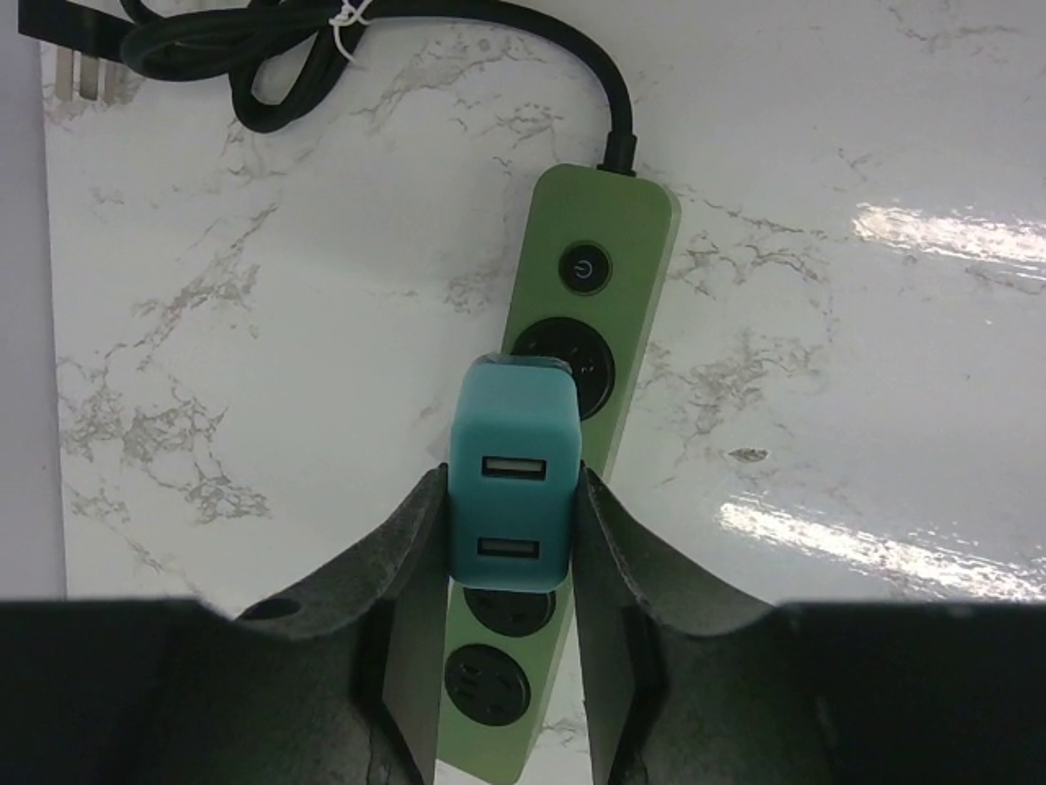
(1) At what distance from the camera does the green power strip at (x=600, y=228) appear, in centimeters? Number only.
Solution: 20.3
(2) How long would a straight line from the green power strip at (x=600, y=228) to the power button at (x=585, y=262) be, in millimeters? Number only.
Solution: 12
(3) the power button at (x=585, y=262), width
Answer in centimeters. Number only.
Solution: 1.6
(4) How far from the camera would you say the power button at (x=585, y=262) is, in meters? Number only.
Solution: 0.206
